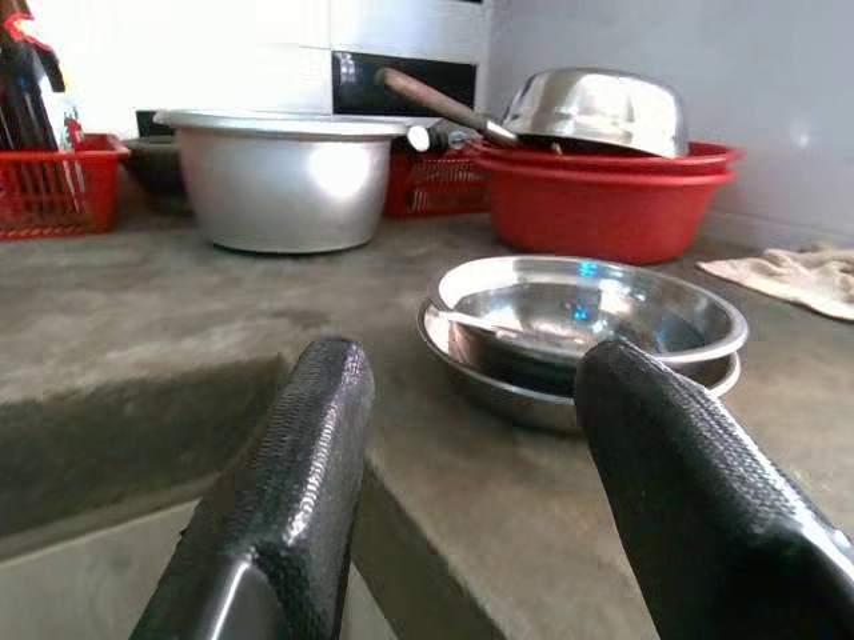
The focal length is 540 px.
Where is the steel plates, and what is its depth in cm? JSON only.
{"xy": [587, 328], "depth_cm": 32.5}
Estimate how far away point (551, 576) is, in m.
0.181
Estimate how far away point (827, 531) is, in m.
0.055
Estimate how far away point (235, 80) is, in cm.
77.8
